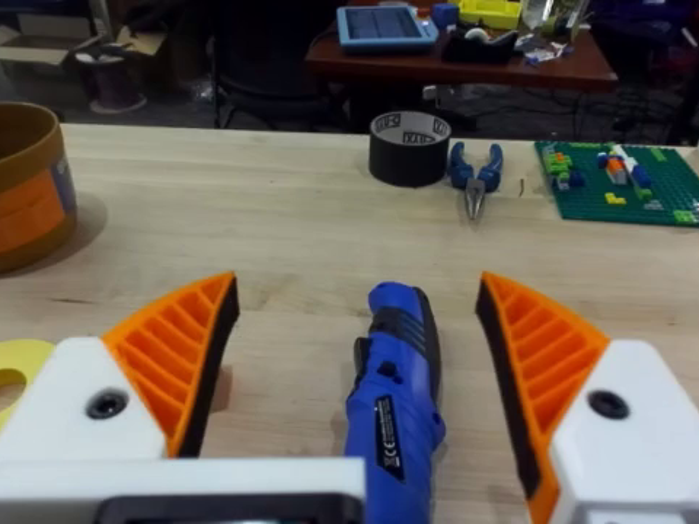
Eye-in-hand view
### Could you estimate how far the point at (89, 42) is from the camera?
292.1 centimetres

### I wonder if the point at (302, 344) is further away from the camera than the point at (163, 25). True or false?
false

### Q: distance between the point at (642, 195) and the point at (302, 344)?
39.1 centimetres

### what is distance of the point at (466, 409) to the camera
34.5 centimetres

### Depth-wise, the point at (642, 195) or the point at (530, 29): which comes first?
the point at (642, 195)

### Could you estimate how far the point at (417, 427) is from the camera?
28.9 centimetres

